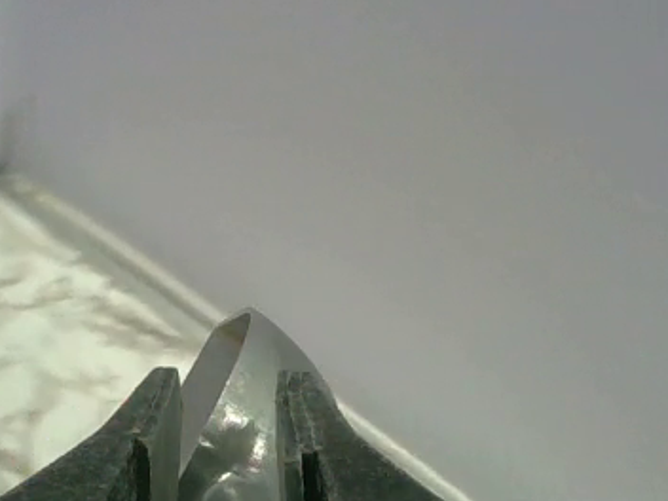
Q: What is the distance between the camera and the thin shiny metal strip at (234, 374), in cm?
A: Roughly 17.1 centimetres.
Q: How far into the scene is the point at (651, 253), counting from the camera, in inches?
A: Roughly 18.0 inches.
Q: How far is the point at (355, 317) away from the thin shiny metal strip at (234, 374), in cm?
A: Roughly 44.6 centimetres.
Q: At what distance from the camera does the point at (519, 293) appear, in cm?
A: Roughly 51.9 centimetres.
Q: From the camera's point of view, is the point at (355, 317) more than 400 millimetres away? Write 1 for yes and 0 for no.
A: 1
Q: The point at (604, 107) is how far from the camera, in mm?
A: Roughly 435 millimetres.
